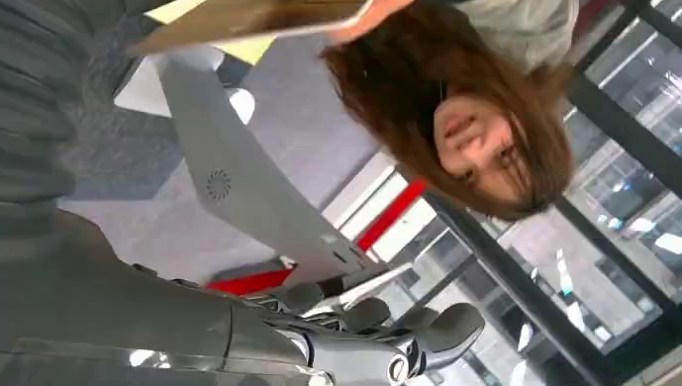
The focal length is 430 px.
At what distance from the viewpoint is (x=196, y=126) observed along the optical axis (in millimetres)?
1414

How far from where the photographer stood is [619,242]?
2.936 metres

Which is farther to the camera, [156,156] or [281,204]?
[156,156]

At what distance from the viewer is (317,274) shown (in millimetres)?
1198

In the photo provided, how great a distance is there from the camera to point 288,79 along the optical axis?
2.132 meters

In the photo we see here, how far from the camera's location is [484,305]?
3.561m

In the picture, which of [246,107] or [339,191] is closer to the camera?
[246,107]

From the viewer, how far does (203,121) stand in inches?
55.47

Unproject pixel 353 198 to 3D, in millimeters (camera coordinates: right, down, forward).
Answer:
(121, 52, 3867)

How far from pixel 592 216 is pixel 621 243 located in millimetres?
271

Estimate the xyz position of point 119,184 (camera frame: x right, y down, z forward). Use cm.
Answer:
(-94.2, -3.4, 187.8)

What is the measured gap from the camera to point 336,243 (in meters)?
1.287

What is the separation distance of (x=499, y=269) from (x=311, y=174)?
64.17 inches

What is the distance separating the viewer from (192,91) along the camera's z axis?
57.80 inches

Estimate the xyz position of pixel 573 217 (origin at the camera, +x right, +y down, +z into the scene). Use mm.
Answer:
(1735, 181, 3081)

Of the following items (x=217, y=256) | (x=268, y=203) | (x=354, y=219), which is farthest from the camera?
(x=354, y=219)

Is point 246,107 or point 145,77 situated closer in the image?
point 145,77

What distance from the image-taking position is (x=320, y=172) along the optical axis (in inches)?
125.50

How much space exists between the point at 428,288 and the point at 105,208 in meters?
2.749

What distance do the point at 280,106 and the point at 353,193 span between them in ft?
5.564

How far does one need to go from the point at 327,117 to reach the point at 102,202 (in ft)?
4.281

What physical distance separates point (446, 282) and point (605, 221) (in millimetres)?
1356

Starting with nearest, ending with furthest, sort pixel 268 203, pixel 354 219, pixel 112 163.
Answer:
pixel 268 203 → pixel 112 163 → pixel 354 219
